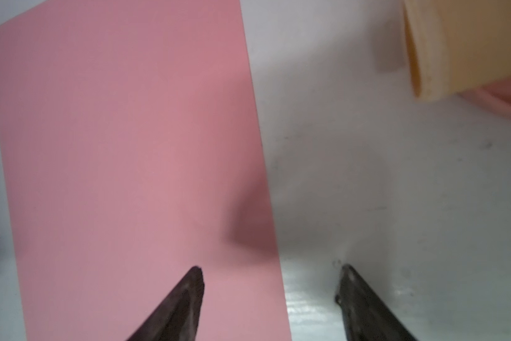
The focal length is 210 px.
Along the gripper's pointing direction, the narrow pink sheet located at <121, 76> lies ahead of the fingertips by 68 mm.
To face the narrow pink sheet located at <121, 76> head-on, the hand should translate 89 mm left and 72 mm up.
